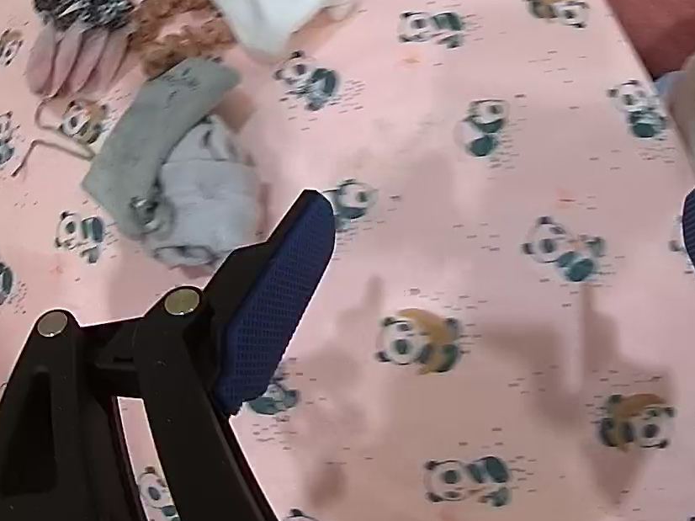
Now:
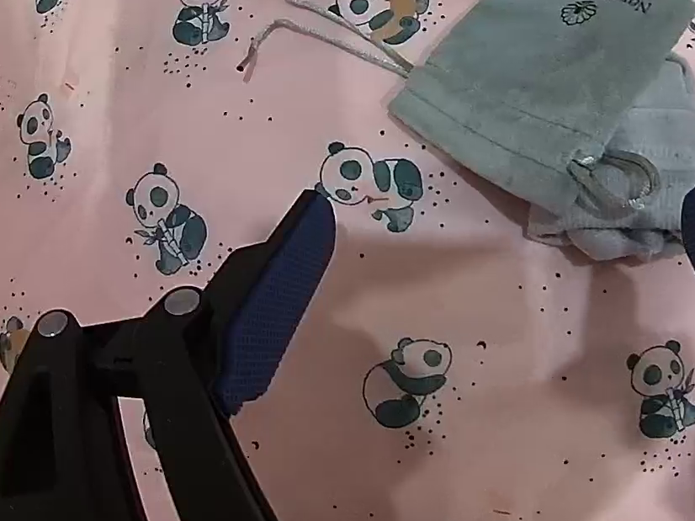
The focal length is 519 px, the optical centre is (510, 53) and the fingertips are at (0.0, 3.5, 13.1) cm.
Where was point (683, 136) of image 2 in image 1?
[196, 179]
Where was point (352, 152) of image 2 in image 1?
[71, 216]
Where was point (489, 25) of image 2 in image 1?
[129, 120]
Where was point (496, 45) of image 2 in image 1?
[130, 132]
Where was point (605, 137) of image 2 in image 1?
[147, 186]
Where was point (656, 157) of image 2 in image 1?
[177, 196]
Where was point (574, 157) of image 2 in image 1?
[131, 202]
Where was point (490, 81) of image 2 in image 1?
[121, 158]
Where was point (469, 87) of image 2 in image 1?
[112, 164]
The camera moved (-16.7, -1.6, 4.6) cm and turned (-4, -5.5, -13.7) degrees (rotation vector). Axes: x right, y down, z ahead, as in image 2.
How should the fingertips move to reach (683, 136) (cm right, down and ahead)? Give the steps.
In image 1: (196, 179)
Lens distortion: too large to triangulate
Estimated depth ≈ 14.6 cm
Right of the camera ≈ 5.1 cm
Down from the camera ≈ 2.5 cm
From the fingertips = (right, down, depth) - fingertips = (5.1, 2.5, 14.6) - (0.0, 3.5, 13.1) = (5.1, -1.0, 1.5) cm
Would closing now pinch that exact spot? no
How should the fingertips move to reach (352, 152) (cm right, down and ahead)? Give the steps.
In image 1: (71, 216)
Lens distortion: too large to triangulate
Estimated depth ≈ 16.2 cm
Right of the camera ≈ -5.1 cm
Down from the camera ≈ 3.2 cm
From the fingertips = (right, down, depth) - fingertips = (-5.1, 3.2, 16.2) - (0.0, 3.5, 13.1) = (-5.1, -0.3, 3.1) cm
Would closing now pinch that exact spot? no
